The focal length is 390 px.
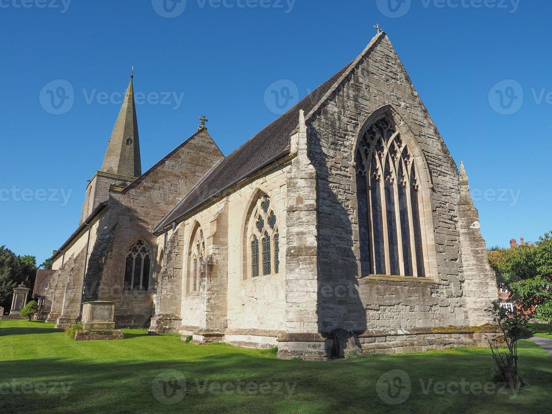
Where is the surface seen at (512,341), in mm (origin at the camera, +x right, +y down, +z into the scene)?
(4283, 2428, 6992)

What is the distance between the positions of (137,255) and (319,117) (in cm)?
1492

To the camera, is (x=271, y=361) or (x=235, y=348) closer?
(x=271, y=361)

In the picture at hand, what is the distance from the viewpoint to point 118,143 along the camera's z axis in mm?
34844

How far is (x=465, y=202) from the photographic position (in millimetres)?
15719

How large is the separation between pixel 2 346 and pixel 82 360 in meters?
5.42

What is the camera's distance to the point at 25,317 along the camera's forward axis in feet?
123

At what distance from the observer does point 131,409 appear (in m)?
5.40

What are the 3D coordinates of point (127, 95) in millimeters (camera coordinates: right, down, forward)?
(-14331, -10768, 37219)

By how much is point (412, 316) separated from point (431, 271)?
2.13 m

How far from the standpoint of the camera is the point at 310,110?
538 inches

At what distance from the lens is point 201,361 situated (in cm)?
961

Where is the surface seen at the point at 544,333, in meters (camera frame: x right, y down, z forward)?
(13.36, 6.27, 19.20)

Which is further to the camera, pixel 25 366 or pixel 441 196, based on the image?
pixel 441 196

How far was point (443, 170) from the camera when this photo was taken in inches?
630

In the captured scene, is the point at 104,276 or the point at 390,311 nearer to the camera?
the point at 390,311

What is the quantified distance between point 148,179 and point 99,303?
35.1ft

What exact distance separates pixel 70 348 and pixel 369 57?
14.6 meters

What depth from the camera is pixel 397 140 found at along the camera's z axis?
1537cm

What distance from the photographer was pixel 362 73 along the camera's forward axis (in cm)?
1452

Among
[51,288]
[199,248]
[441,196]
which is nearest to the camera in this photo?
[441,196]

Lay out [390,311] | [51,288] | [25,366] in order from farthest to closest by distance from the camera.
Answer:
[51,288] → [390,311] → [25,366]

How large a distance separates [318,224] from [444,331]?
6.05 m
